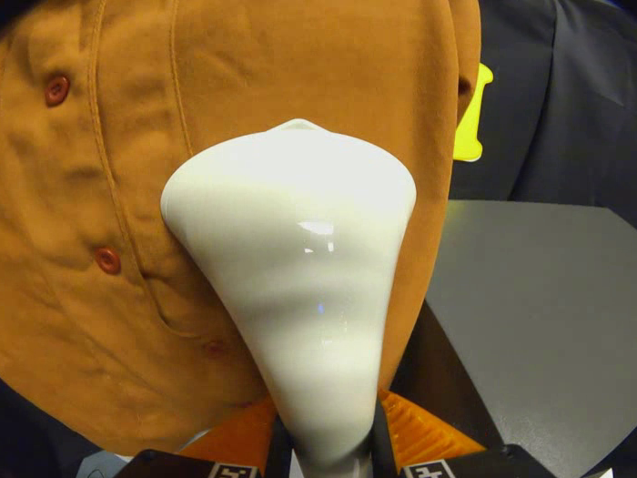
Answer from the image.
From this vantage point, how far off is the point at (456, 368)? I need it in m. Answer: 0.138
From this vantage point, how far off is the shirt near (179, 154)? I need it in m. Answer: 0.108
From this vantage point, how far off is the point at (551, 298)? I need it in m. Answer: 0.175
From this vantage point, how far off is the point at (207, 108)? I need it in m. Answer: 0.105
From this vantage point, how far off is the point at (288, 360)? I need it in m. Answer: 0.100
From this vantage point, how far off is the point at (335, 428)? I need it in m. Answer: 0.092
